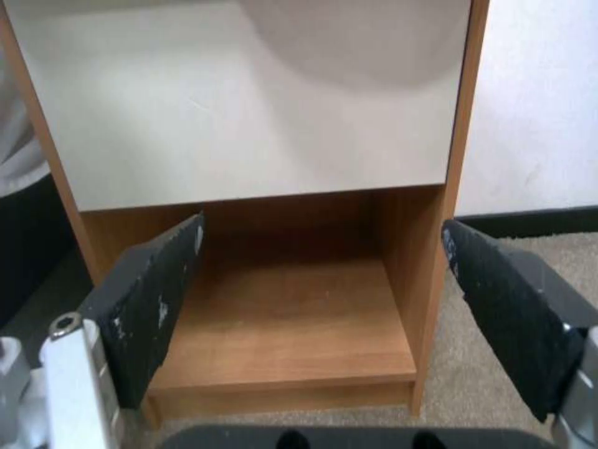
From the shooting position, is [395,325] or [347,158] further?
[395,325]

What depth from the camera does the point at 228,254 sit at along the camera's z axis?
581 millimetres

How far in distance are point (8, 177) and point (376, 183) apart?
34.2 centimetres

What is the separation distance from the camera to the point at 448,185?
0.929 feet

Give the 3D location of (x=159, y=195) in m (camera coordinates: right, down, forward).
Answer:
(-0.131, -0.021, 0.282)

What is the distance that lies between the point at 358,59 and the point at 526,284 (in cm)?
19.4

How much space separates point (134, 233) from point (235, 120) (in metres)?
0.215

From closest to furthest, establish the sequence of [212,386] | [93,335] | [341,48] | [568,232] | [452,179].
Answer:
[93,335] → [341,48] → [452,179] → [212,386] → [568,232]

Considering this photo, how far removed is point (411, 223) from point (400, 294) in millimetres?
95

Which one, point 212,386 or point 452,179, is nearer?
point 452,179

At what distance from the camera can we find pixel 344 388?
40.6 cm

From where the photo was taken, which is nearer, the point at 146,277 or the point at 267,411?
the point at 146,277

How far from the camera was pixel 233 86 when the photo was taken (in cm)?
24.5

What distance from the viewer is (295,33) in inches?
9.06

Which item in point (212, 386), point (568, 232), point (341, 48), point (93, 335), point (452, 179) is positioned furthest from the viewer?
point (568, 232)

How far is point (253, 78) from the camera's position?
24.2cm

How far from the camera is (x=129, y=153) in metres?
0.265

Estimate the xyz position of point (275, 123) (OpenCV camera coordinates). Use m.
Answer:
(-0.020, -0.064, 0.257)

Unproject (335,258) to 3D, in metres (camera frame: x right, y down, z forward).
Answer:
(0.066, 0.046, 0.549)

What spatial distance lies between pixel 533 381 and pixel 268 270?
0.477 meters

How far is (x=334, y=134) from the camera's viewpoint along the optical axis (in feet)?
0.856

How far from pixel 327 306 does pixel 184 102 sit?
0.314 m

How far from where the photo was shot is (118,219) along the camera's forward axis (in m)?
0.347
